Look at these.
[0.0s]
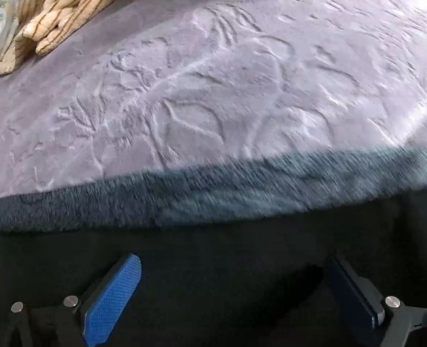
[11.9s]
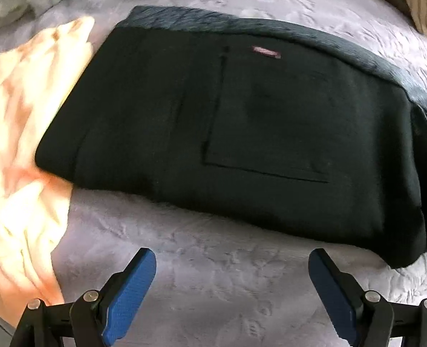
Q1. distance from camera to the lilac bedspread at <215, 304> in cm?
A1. About 16.1 centimetres.

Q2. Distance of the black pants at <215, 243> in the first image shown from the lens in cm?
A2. Its depth is about 12.1 centimetres.

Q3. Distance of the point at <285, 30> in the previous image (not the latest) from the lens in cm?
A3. 14.4 centimetres or so.

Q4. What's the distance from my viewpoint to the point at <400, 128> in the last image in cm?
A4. Close to 17.4 centimetres.

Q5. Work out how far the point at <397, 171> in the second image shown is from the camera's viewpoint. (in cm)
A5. Roughly 16.7 centimetres.

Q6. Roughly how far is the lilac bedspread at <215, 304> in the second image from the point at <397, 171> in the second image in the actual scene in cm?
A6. My estimate is 21.6 centimetres.

